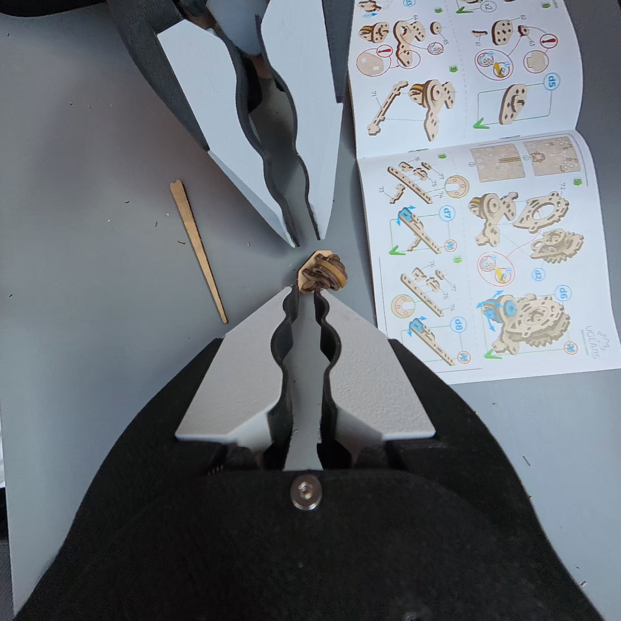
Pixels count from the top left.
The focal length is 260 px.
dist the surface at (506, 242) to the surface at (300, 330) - 142 millimeters.
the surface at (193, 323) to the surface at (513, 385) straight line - 206 millimeters.
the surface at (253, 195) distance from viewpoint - 137 millimeters.
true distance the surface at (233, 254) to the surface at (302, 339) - 74 millimeters.
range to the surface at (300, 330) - 170 millimeters.
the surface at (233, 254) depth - 177 millimeters.
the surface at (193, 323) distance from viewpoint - 174 millimeters.
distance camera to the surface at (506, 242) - 164 millimeters.
